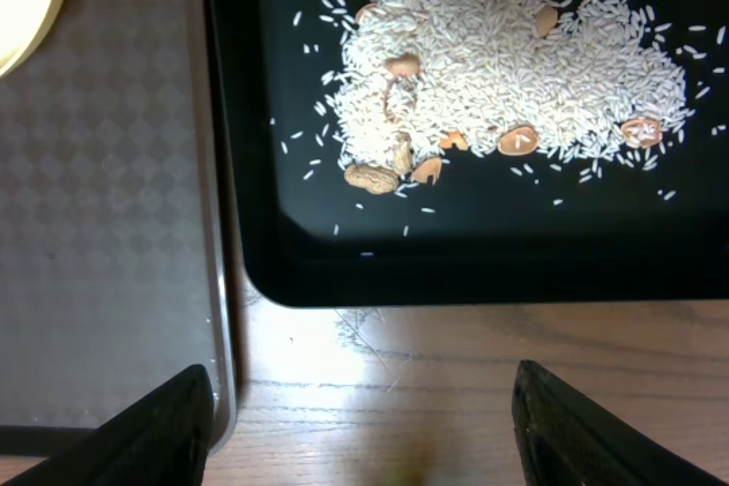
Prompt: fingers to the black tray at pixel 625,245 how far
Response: 8.1 inches from the fingertips.

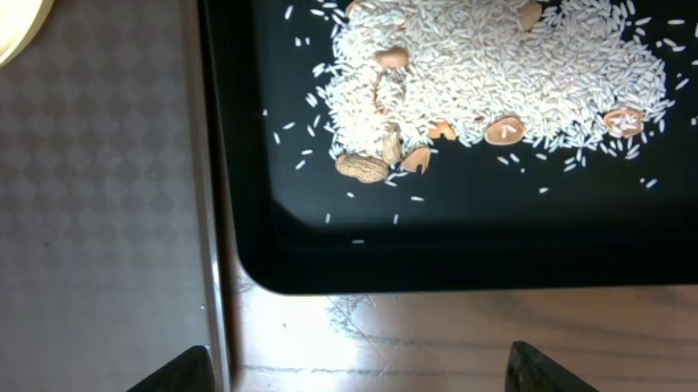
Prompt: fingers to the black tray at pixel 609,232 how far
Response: 8.0 inches from the fingertips.

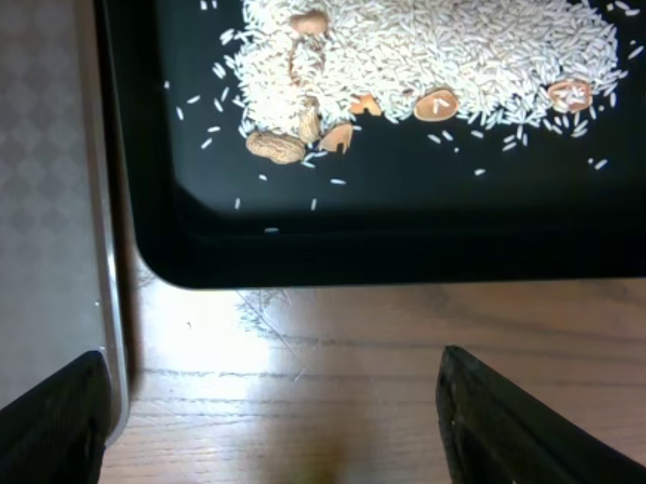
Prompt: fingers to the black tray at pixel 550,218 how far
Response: 8.0 inches from the fingertips.

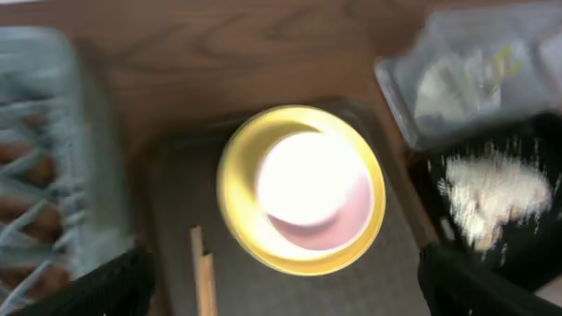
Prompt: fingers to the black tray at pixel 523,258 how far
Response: 16.7 inches from the fingertips.

